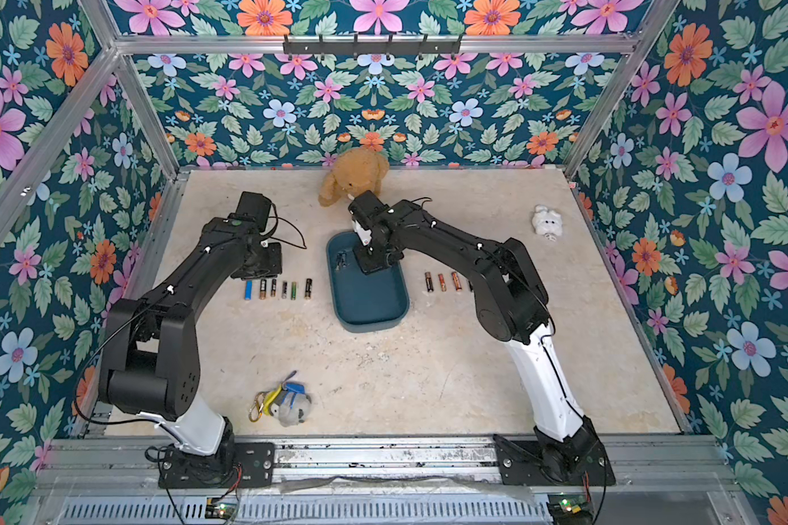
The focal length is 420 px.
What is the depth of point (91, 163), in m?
0.91
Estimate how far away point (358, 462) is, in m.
0.77
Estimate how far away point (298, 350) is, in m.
0.90
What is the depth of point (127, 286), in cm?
104.4
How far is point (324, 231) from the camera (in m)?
1.09
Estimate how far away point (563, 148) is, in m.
1.22
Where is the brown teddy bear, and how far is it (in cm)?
(353, 169), 98.2 cm
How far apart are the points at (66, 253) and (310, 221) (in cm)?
54.2
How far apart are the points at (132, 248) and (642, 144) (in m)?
1.28
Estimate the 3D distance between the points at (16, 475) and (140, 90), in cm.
82.3
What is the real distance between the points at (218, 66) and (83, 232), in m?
0.48
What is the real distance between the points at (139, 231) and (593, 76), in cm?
123.8
